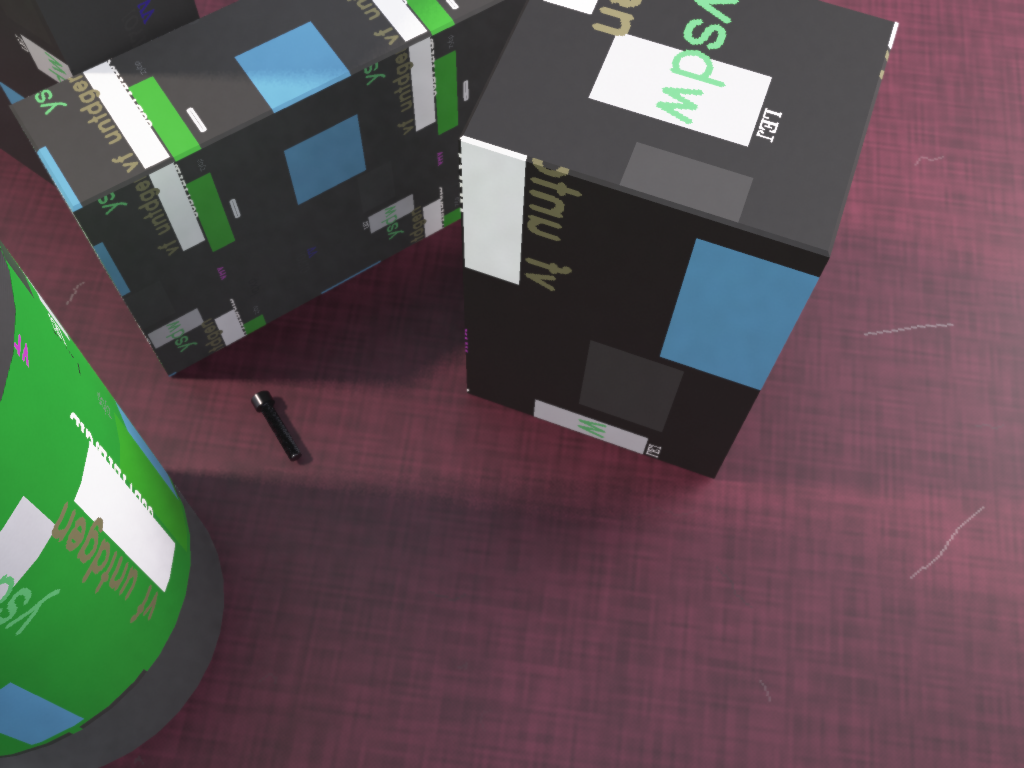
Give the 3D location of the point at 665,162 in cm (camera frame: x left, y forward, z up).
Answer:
(-3.1, 22.8, 4.5)

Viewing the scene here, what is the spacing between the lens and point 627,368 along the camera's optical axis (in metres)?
0.291

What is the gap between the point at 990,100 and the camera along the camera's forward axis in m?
0.396

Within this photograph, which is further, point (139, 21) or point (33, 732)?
point (139, 21)

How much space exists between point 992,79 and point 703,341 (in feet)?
0.689

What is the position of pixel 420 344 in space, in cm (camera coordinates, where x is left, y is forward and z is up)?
(2.9, 35.0, 1.2)

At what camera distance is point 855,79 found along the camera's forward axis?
9.40 inches

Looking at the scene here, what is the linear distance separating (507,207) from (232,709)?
0.157 m

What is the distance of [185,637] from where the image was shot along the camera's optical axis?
0.920ft

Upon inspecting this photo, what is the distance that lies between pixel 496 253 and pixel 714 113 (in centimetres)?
6.1

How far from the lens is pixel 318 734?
0.980ft

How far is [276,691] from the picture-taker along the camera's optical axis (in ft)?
0.995

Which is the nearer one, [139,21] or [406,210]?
[139,21]

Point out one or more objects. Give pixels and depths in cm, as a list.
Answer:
- box (657, 208): 22.7 cm

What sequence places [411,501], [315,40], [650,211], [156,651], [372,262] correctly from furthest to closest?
[372,262]
[411,501]
[315,40]
[156,651]
[650,211]

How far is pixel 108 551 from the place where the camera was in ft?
0.726

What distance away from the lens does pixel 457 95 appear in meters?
0.314

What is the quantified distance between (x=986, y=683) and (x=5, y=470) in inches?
10.16
